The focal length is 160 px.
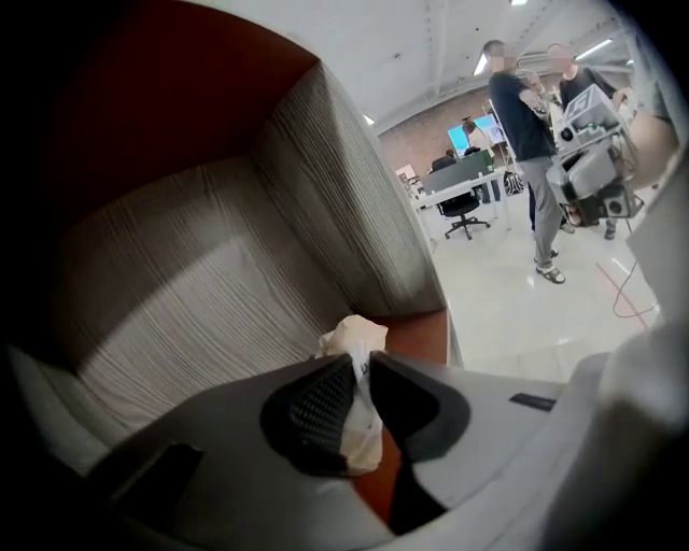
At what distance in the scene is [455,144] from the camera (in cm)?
282.0

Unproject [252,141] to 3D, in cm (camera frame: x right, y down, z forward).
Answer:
(-11.5, -15.4, 14.1)

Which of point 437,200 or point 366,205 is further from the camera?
point 437,200

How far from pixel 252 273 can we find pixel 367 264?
12.6 centimetres

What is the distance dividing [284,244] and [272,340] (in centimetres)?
10.9

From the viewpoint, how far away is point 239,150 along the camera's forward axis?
140mm

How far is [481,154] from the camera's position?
1.175 m

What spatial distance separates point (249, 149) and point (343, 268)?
0.193 meters

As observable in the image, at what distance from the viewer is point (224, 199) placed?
0.445ft

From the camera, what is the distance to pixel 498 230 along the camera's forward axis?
4.779 ft

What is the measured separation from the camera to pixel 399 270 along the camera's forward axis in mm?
174

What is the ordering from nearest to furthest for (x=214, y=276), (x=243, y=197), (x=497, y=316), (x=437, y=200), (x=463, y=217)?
(x=214, y=276) < (x=243, y=197) < (x=497, y=316) < (x=437, y=200) < (x=463, y=217)

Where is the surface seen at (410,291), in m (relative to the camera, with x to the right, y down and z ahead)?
(0.069, 0.021, 0.181)

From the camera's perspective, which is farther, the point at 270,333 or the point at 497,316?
the point at 497,316

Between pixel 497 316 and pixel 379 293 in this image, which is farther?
pixel 497 316

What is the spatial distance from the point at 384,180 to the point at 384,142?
498.5 cm

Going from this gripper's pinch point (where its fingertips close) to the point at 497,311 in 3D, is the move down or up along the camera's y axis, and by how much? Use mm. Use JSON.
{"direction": "down", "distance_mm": 200}

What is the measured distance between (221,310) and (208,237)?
70mm

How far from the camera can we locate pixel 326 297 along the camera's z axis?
0.717ft

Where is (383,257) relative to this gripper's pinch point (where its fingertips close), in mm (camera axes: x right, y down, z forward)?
(27, -70, 64)

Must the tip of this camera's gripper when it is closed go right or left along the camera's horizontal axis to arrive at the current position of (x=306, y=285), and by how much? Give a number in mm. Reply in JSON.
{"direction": "left", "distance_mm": 64}

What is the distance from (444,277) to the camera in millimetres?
1407

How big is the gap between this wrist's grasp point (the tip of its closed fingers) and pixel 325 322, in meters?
0.112

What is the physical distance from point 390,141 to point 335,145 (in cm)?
496.0

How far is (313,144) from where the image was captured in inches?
5.12

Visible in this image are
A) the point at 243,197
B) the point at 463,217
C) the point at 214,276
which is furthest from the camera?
the point at 463,217

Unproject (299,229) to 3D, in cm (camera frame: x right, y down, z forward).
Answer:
(-6.3, -5.4, 19.2)
